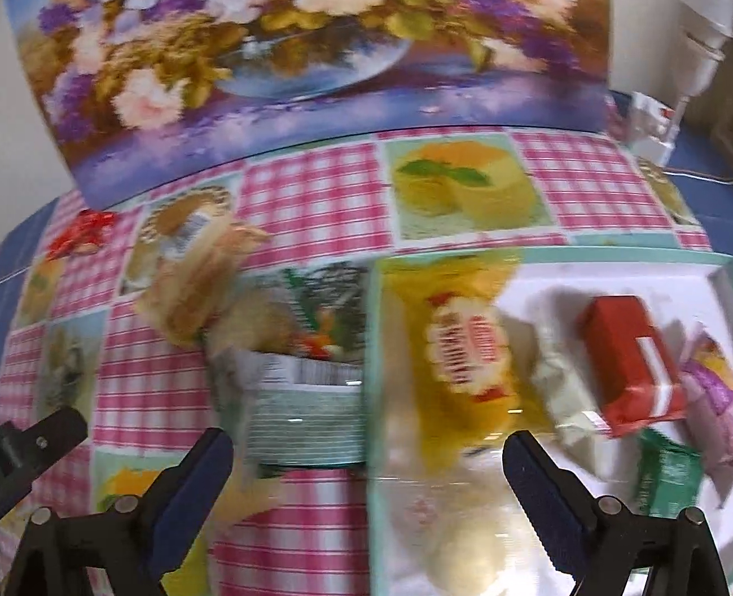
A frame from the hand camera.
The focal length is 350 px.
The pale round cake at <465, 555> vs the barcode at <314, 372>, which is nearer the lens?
the pale round cake
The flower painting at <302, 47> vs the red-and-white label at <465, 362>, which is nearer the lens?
the red-and-white label
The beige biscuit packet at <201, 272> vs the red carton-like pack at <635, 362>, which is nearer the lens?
the red carton-like pack
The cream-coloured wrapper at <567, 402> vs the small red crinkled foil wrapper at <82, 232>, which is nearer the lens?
the cream-coloured wrapper
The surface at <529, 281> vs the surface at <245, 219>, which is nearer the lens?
the surface at <529, 281>
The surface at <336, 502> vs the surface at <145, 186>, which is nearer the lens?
the surface at <336, 502>
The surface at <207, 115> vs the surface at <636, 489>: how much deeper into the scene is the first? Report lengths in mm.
139 millimetres
